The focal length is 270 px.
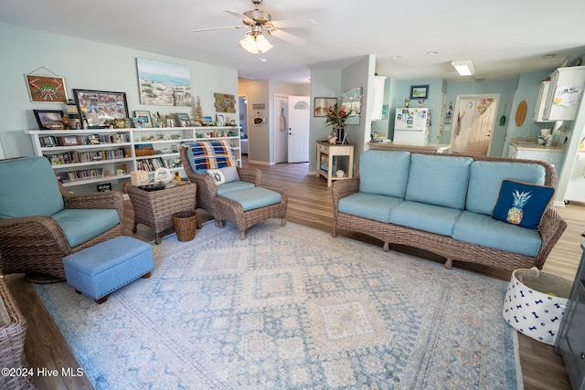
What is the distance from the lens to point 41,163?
245cm

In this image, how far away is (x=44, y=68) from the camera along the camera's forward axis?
3.69 m

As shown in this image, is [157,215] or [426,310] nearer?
[426,310]

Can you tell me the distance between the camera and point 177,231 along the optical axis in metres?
2.85

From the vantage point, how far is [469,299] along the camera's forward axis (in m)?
1.99

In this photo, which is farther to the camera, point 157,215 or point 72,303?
point 157,215

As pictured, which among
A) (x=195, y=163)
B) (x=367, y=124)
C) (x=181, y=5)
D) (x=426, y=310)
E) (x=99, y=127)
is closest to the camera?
(x=426, y=310)

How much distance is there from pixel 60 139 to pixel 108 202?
2212 millimetres

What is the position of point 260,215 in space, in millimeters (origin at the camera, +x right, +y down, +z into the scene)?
(-357, 228, 3068)

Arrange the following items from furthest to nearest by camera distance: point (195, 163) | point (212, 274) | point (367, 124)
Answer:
point (367, 124) → point (195, 163) → point (212, 274)

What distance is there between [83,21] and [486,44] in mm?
5363

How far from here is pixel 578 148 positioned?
413cm

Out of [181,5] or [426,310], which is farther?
[181,5]

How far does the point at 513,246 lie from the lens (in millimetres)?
2062

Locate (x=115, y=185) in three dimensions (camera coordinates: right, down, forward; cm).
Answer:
(-297, -15, 455)

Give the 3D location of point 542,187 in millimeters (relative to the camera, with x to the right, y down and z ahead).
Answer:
(1912, -56, 2070)

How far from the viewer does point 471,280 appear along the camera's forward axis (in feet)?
7.30

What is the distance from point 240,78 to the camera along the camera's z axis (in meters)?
7.88

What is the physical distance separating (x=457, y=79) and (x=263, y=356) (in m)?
8.72

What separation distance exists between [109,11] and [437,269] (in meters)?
4.20

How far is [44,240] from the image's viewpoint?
200cm

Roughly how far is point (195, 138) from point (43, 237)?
373cm

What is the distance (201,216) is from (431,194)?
284 cm
